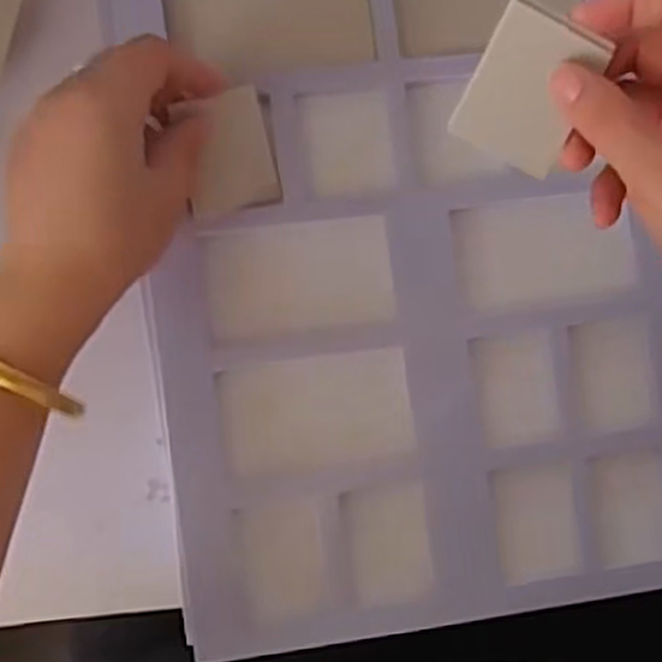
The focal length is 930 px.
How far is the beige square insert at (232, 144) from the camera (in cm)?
44.2
